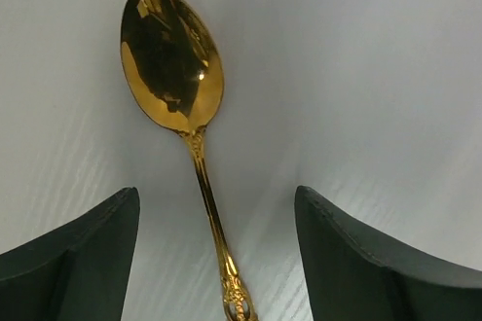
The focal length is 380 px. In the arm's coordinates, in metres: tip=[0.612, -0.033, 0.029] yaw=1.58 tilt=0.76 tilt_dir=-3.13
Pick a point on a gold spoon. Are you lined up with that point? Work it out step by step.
Gold spoon: pixel (170, 57)
Going straight down, the gripper lands at: (215, 197)
Offset right in the picture ≈ -0.015 m
Offset up in the picture ≈ 0.051 m
Picture right, in the arm's axes = (cos(yaw), sin(yaw)) = (cos(1.58), sin(1.58)) = (-0.009, 1.000)
Picture up, in the arm's axes = (-sin(yaw), cos(yaw)) = (-1.000, -0.009)
Move = offset right × picture right + offset up × picture up = -0.015 × (-0.009, 1.000) + 0.051 × (-1.000, -0.009) = (-0.051, -0.015) m
New position = tip + move = (0.612, -0.033) + (-0.051, -0.015) = (0.561, -0.048) m
Length of the move = √((-0.051)² + (-0.015)²) = 0.053 m
Lined up (within 0.02 m)? 0.053 ≥ 0.02, so no
